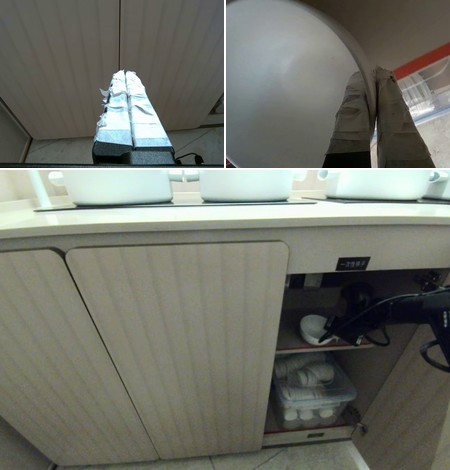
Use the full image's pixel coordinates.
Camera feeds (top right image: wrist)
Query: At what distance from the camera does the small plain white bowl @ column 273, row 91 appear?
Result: About 18.2 cm.
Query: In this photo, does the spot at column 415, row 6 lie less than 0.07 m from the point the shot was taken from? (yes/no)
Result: no
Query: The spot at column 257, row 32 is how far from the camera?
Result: It's 15.2 cm away.
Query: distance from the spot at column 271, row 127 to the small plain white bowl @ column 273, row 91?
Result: About 3.2 cm apart.
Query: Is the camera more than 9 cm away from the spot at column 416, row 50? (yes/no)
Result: yes
